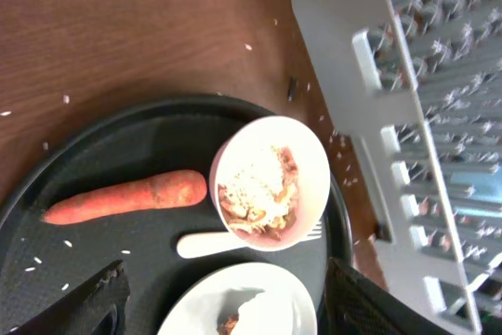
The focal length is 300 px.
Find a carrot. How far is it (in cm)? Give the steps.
Location: (174, 190)
Opposite edges: (49, 208), (206, 184)
Apparent span = sqrt((206 - 49)**2 + (208 - 184)**2) = 159 px
Real span ~ 12.3 cm
Distance from the camera = focal length * real span / apparent span = 300 * 12.3 / 159 = 23.2 cm
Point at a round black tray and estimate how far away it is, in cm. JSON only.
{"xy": [165, 135], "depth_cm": 27.5}
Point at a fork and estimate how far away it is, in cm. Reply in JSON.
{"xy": [198, 245], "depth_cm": 29.0}
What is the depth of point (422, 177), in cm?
30.7
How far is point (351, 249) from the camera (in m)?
0.36
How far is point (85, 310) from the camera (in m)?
0.07
